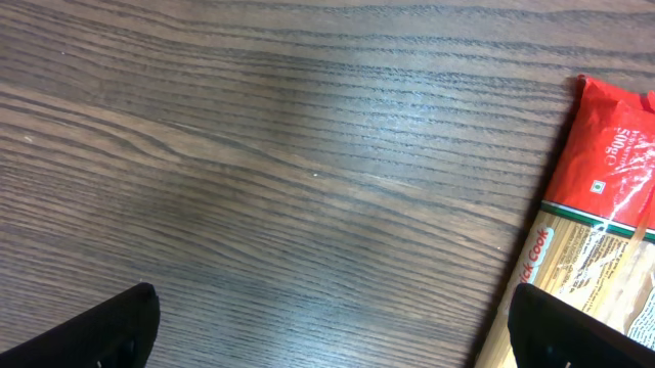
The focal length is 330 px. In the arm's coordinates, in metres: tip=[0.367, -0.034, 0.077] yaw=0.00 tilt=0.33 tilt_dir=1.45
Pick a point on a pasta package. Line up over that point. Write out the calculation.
Pasta package: at (587, 255)
Going straight down, the gripper lands at: (321, 228)
Gap right in the image ≈ 0.133 m
Gap up in the image ≈ -0.009 m
Image right, in the arm's axes = (cos(yaw), sin(yaw)) = (cos(0.00), sin(0.00)) = (1.000, 0.000)
Image up, in the arm's axes = (-sin(yaw), cos(yaw)) = (0.000, 1.000)
Move = gap right * image right + gap up * image up = 0.133 * (1.000, 0.000) + (-0.009) * (0.000, 1.000) = (0.133, -0.009) m
Goal = tip + move = (0.367, -0.034) + (0.133, -0.009) = (0.500, -0.043) m
Length of the move = sqrt(0.133^2 + (-0.009)^2) = 0.133 m
Already lined up (within 0.02 m)? 0.133 >= 0.02, so no
